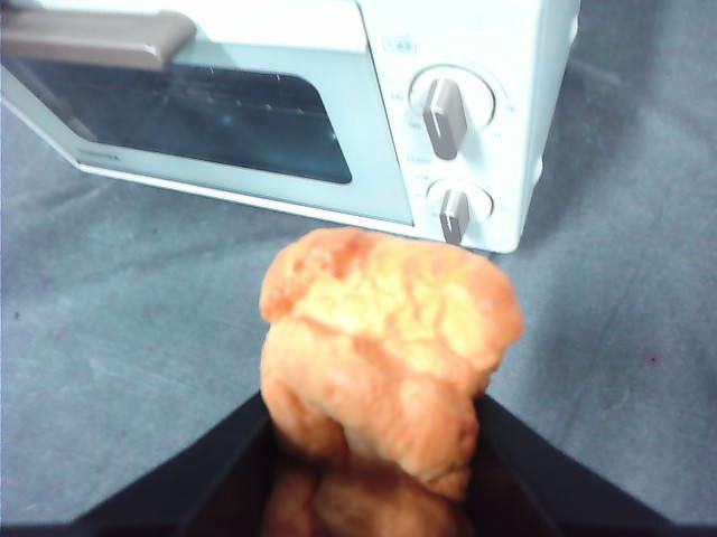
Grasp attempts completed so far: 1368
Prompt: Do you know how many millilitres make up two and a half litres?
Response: 2500 millilitres

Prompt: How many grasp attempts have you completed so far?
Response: I have completed 1368 grasp attempts so far.

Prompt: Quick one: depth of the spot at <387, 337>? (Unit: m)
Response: 0.090 m

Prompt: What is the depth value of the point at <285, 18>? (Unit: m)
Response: 0.204 m

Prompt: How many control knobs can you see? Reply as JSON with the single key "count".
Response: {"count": 2}

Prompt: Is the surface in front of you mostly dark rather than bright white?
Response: Yes, the surface is mostly a dark grey.

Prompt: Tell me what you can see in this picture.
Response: A lumpy orange and yellow object is between dark gripper fingers, with a pale oven on a dark grey surface behind it.

